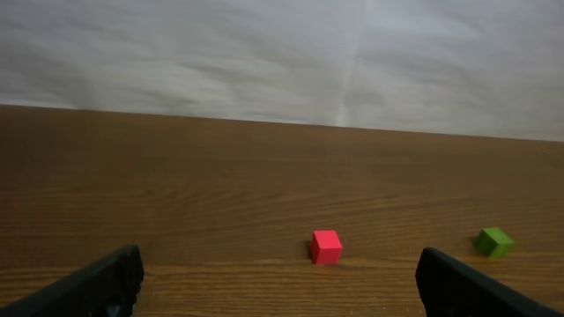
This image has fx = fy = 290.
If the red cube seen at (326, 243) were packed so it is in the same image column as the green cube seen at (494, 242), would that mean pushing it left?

no

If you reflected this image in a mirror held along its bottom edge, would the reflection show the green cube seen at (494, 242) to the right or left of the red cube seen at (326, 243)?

right

